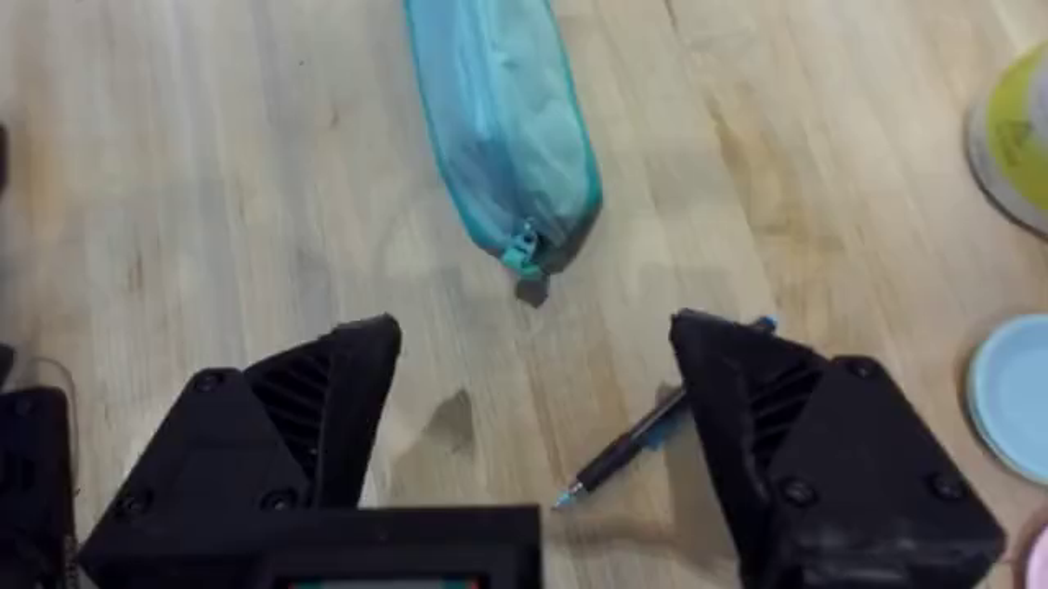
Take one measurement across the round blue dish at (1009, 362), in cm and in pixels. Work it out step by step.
Real size ≈ 6.8 cm
Edge pixels: (1007, 323), (1007, 463)
Apparent size = 463 - 323 = 140 px
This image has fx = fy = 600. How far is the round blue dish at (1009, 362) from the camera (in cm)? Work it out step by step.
Distance from the camera = focal length * real size / apparent size = 600 * 6.8 / 140 = 29.1 cm
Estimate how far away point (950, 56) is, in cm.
34.7
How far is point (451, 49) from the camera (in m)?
0.264
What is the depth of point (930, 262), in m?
0.319
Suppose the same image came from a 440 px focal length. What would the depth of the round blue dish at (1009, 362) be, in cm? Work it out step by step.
Distance from the camera = focal length * real size / apparent size = 440 * 6.8 / 140 = 21.4 cm
